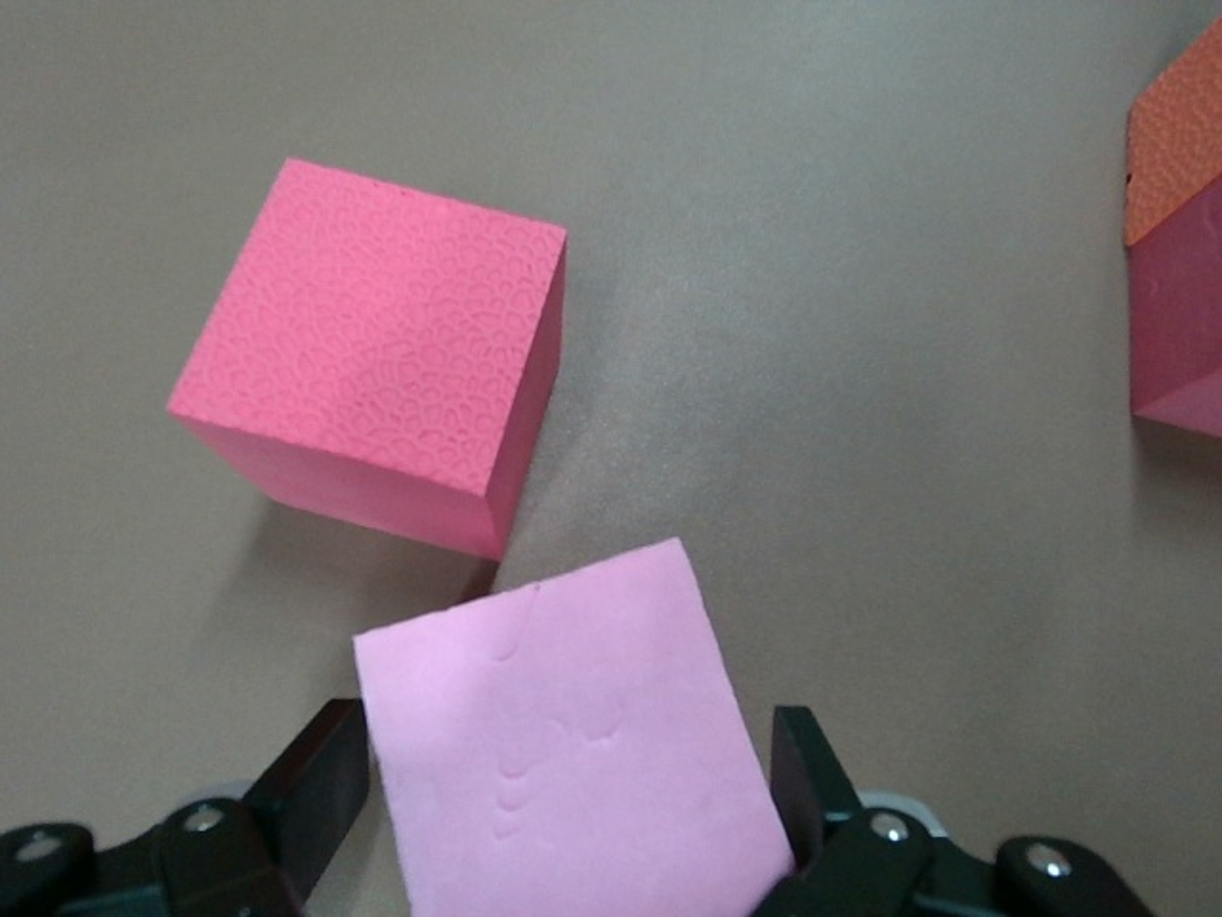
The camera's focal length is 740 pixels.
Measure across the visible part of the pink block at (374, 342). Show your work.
True size ≈ 8.0 cm
Endpoints: (328, 515), (415, 192)
Size in pixels = √((415 − 328)² + (515 − 192)²) = 335 px
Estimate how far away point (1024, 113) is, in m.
0.253
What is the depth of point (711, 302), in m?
0.220
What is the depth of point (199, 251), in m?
0.213
